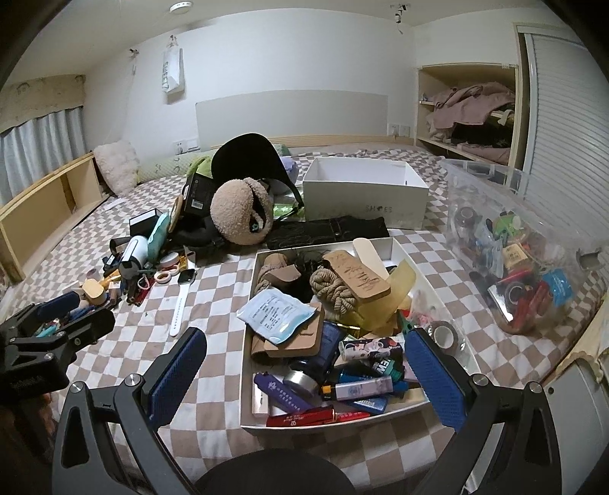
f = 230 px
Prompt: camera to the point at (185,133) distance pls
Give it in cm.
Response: The point at (185,133) appears at a camera distance of 110.1 centimetres.

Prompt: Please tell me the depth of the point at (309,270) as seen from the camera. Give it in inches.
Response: Measured from the camera, the point at (309,270) is 13.7 inches away.

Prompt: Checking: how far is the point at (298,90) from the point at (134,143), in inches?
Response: Going straight from the point at (298,90) to the point at (134,143) covers 41.9 inches.

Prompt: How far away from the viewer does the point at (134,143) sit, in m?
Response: The distance from the camera to the point at (134,143) is 1.038 metres.

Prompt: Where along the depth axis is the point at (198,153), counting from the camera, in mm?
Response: Measured from the camera, the point at (198,153) is 1156 millimetres away.

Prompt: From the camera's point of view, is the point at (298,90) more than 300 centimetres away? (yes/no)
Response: No.

